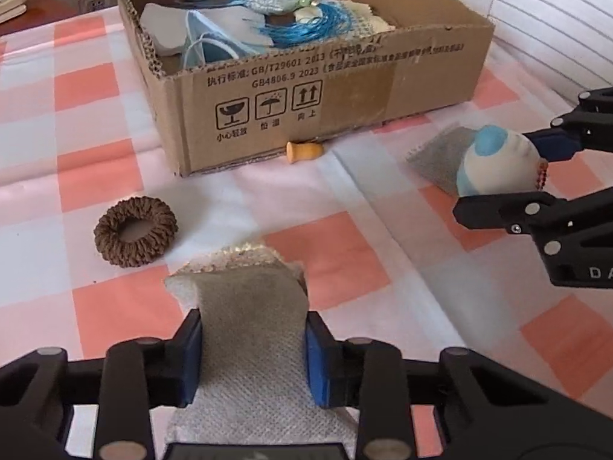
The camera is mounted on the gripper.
Input: After rotating the image a quarter turn to the right, would the brown scrunchie sit below or above the grey cloth pouch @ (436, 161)?
Output: Above
Input: In a horizontally flipped copy of this photo, is the brown scrunchie to the left or right of the round plush toy?
Output: Right
Input: Using the usual image convention with the origin at the top-left corner, which has a greater row index: the round plush toy or the brown scrunchie?
Output: The brown scrunchie
Input: Sweeping upward from the bottom border of the picture, would the brown scrunchie be reached after the round plush toy?
Output: No
Input: With view-space z negative in front of the camera, would the round plush toy or the grey cloth pouch have a z of greater magnitude? Answer the grey cloth pouch or the round plush toy.
Output: The grey cloth pouch
Input: Would cropping away the right half of the photo leave the grey cloth pouch in it?
Output: No
